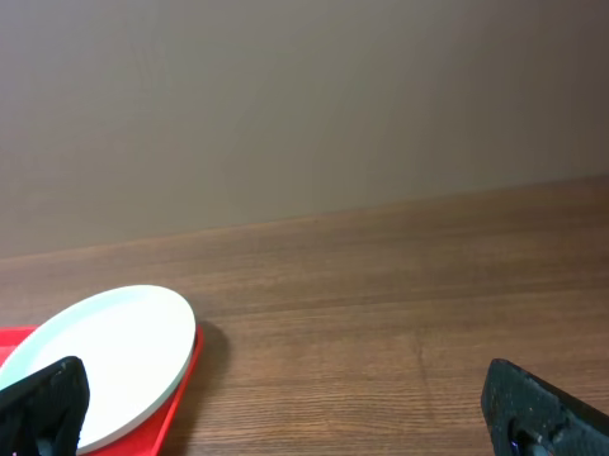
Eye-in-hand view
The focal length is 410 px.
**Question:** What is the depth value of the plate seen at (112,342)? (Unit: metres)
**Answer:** 0.396 metres

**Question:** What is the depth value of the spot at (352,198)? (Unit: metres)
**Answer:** 0.627 metres

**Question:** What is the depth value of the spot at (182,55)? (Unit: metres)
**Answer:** 0.533 metres

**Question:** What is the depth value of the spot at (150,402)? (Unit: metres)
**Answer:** 0.303 metres

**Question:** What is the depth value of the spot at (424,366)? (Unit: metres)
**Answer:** 0.335 metres

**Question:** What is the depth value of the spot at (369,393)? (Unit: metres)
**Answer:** 0.319 metres

